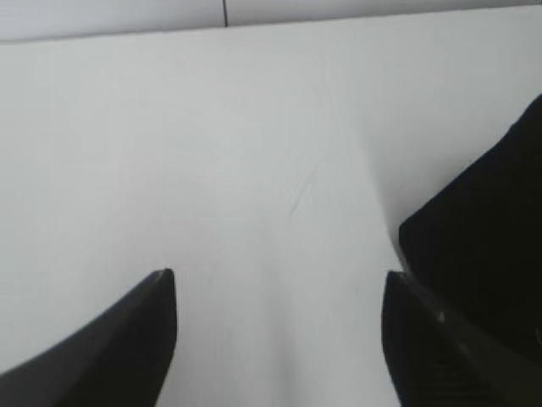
the spot at 232,359/the spot at 80,56 closer to camera: spot at 232,359
depth order the spot at 309,291 vs the spot at 91,153 - farther: spot at 91,153
the spot at 345,100 depth estimate (inches): 16.0
range to the spot at 351,88 (inches): 16.4
camera range to the spot at 368,95 (inches): 16.2
true distance the spot at 232,359 to the spot at 91,153 (inches): 8.3
straight-line distance the spot at 368,95 to the spot at 351,88 (inches): 0.7
